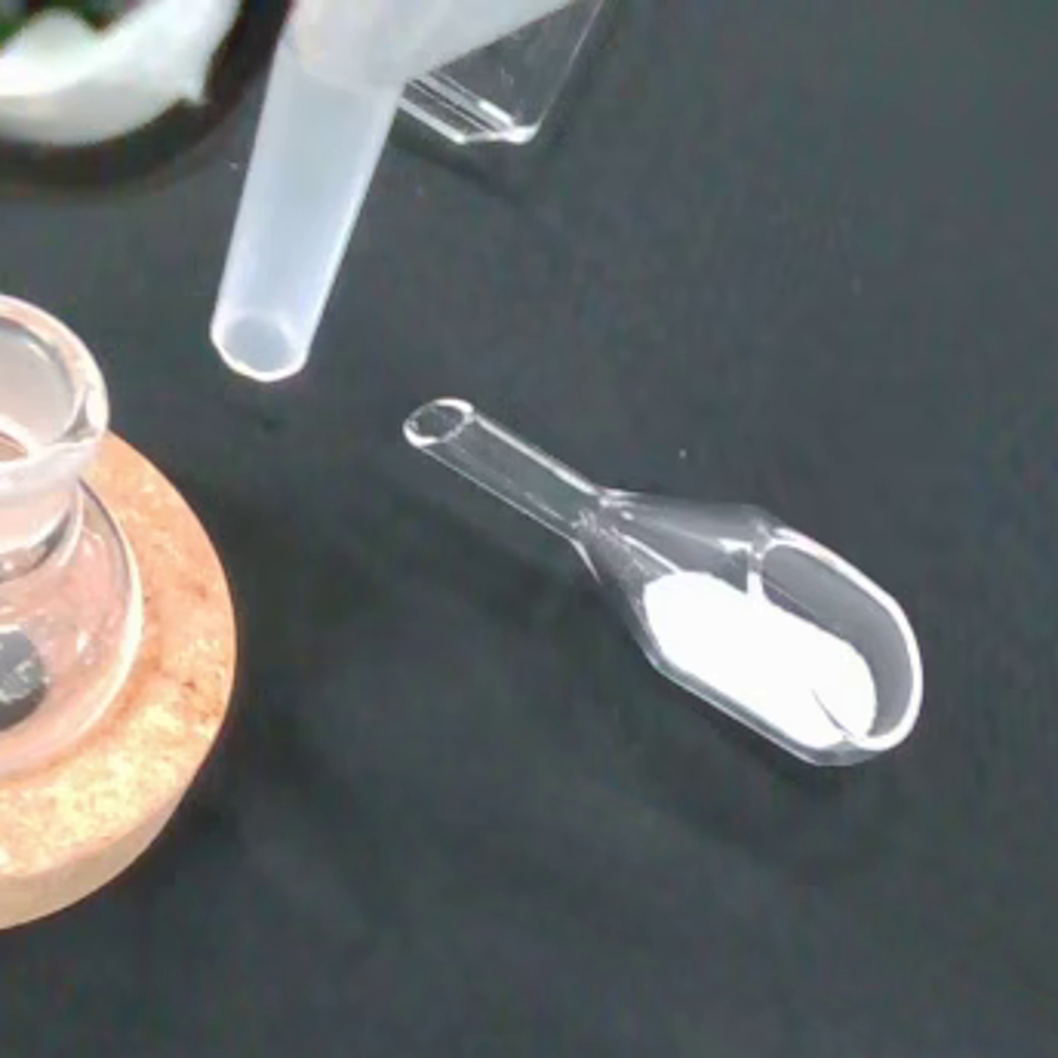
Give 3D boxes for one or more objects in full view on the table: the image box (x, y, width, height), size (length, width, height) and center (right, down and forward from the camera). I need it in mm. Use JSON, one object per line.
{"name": "clear glass scoop", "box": [406, 400, 517, 366], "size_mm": [104, 29, 26], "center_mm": [25, 9, 339]}

